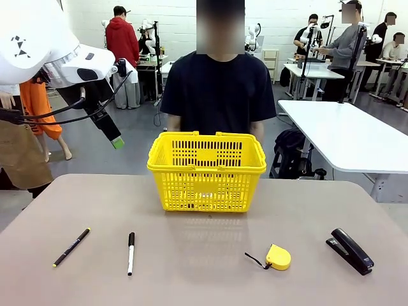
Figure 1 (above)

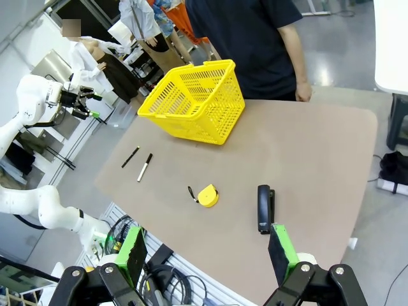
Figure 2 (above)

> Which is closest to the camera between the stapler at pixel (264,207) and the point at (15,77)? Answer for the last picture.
the stapler at pixel (264,207)
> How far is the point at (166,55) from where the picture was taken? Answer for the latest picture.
2.16m
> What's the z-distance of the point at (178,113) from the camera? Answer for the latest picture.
0.97m
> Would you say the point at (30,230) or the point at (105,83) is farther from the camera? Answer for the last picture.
the point at (30,230)
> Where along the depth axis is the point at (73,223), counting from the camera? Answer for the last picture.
0.90m
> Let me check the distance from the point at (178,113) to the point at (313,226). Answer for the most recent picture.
0.70m
